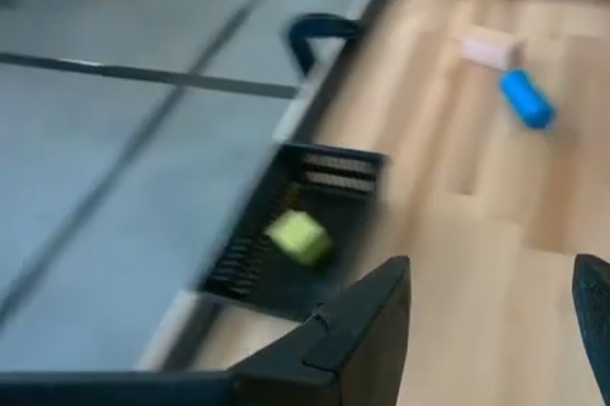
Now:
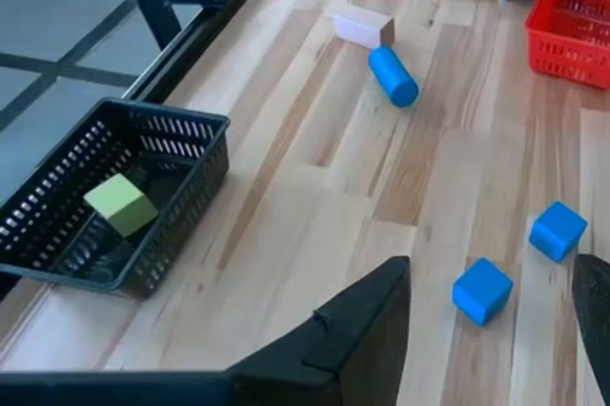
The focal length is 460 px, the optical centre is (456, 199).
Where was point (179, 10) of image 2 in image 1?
[316, 43]
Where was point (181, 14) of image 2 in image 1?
[318, 47]
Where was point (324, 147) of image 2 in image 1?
[468, 175]
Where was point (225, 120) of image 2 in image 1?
[385, 158]
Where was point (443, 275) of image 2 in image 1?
hidden
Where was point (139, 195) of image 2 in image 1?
[320, 229]
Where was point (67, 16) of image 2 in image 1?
[189, 30]
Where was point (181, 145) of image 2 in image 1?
[344, 179]
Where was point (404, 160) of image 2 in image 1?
[546, 186]
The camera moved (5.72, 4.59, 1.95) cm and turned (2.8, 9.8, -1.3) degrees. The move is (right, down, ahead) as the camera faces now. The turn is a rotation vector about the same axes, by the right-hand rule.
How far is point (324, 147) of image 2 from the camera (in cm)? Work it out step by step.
In image 1: (468, 175)
Lens distortion: small
Corrected for the turn = (468, 175) rotated by (-2.8, -9.8, 1.3) degrees = (389, 197)
Disparity in x = 389 - 324 = 65 px
Pixels from centre = 389 - 456 = -67 px
Depth = (focal length * move right - pixels from centre * move ahead) / disparity = (460 * 5.72 - (-67) * 1.95) / 65 = (2631.2 - (-130.65)) / 65 = 2761.85 / 65 = 42.5 cm
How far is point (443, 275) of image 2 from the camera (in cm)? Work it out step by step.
In image 1: hidden, so can't triangulate
Depth by eye: about 35.3 cm
